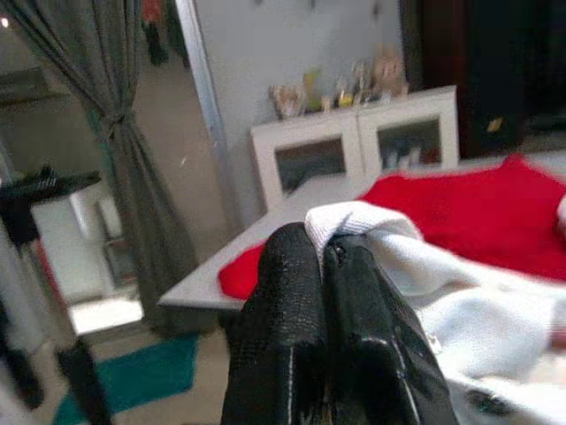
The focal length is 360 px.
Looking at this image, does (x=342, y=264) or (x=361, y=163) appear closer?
(x=342, y=264)

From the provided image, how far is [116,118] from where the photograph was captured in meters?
1.281

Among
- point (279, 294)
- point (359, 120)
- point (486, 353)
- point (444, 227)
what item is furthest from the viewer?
point (359, 120)

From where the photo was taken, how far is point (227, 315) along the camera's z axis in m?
0.473

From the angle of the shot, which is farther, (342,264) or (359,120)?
(359,120)

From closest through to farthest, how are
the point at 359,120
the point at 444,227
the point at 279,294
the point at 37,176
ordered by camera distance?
the point at 279,294 → the point at 37,176 → the point at 444,227 → the point at 359,120

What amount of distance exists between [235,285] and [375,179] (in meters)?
0.585

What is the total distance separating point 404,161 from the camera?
132.7 cm

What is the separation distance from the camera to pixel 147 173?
131.8 centimetres

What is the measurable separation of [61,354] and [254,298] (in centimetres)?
42.5

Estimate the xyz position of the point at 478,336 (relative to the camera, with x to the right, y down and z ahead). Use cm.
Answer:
(5.1, 3.3, 9.5)

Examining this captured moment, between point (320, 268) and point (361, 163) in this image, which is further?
point (361, 163)

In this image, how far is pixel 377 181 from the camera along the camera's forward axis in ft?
2.861

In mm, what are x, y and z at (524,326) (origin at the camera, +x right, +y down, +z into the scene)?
(63, 30, 94)

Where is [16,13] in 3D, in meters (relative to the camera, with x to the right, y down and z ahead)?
(-0.880, -0.648, 1.147)

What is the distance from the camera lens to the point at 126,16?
48.41 inches

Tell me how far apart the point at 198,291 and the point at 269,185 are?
2.410ft

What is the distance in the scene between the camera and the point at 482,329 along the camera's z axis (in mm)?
95

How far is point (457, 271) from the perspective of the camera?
0.096 m

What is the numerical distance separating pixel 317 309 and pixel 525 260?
42.3 centimetres

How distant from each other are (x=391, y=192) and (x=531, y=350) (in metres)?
0.707

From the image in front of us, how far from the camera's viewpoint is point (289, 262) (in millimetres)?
72
